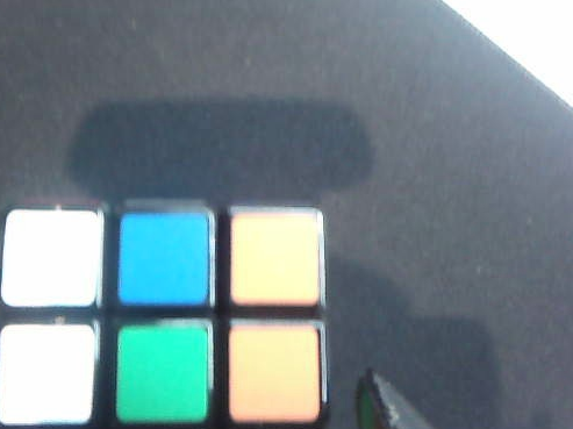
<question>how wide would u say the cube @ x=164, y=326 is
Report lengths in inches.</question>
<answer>The cube @ x=164, y=326: about 0.6 inches.</answer>
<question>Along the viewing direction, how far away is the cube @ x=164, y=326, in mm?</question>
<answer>It's 89 millimeters away.</answer>
